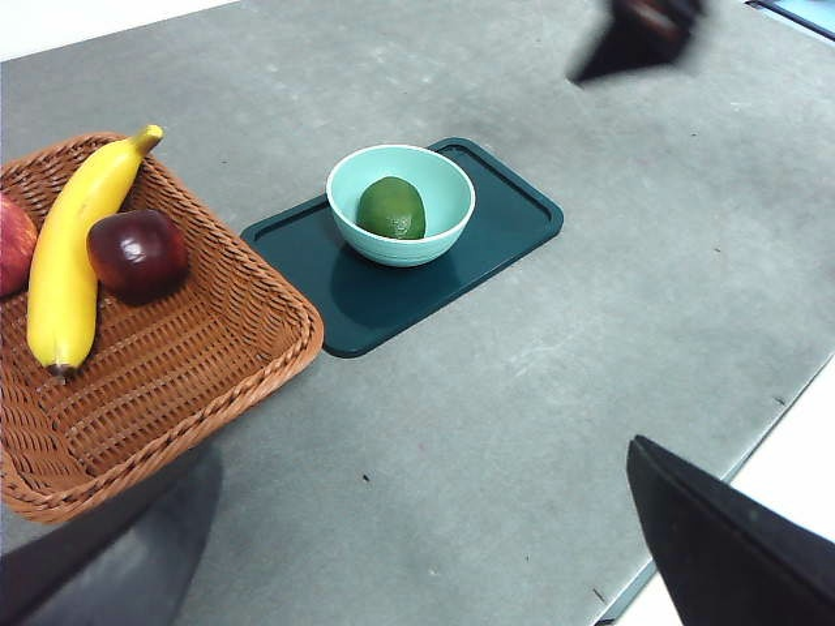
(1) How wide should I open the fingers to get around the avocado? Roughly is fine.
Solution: 55 millimeters
